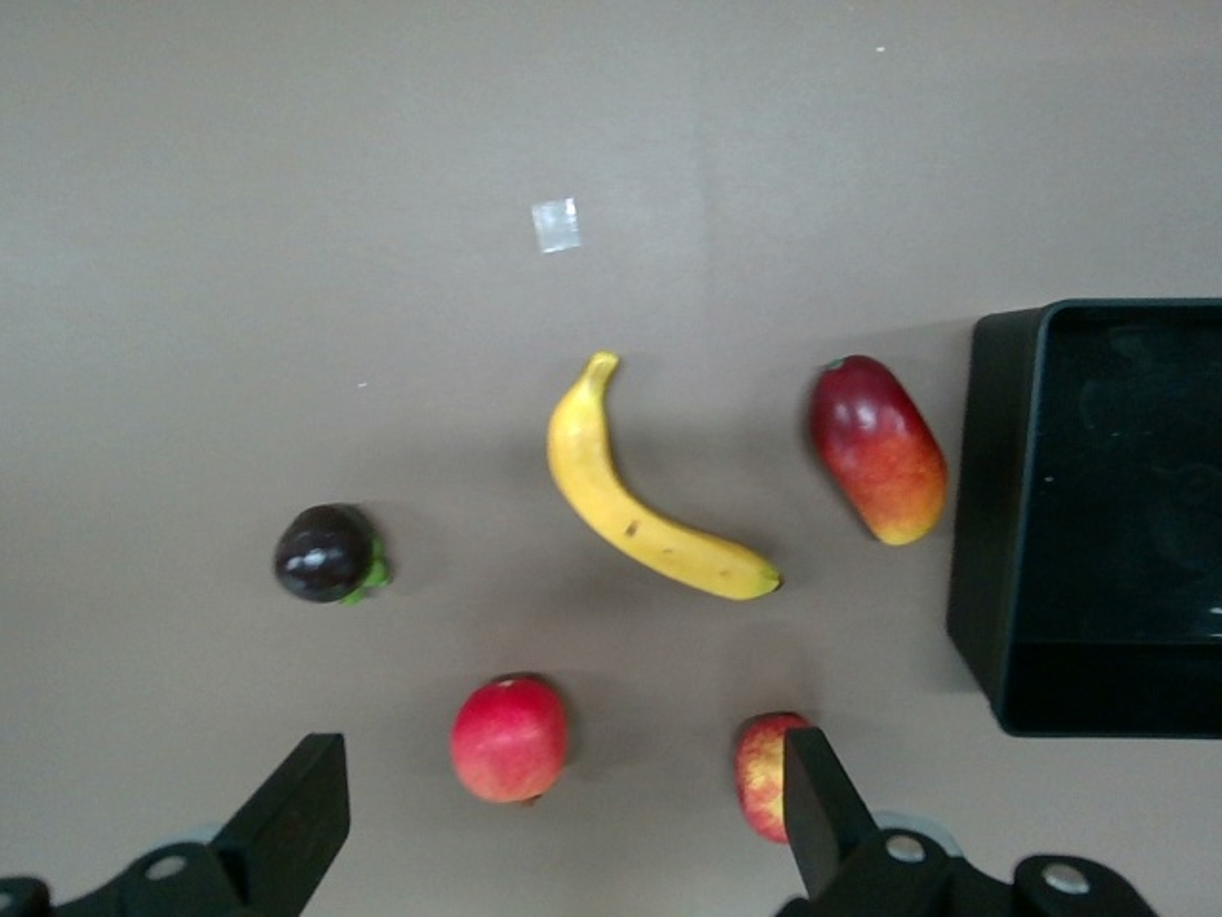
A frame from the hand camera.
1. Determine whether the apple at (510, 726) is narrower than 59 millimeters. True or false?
false
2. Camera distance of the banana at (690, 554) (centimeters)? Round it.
46 centimeters
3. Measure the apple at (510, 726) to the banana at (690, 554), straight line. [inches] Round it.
6 inches
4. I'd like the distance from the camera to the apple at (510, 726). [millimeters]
468 millimeters
